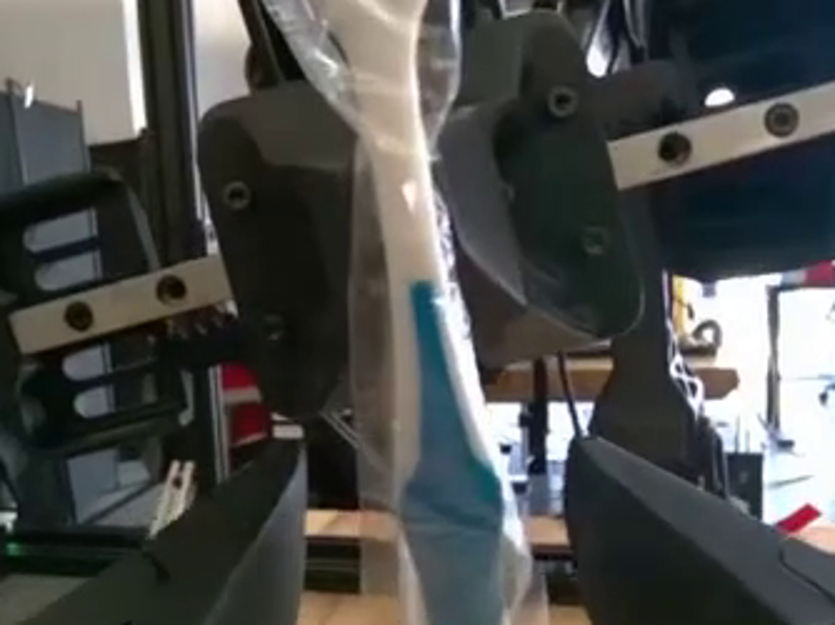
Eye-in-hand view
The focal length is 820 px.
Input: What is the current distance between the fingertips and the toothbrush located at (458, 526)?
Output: 13 millimetres
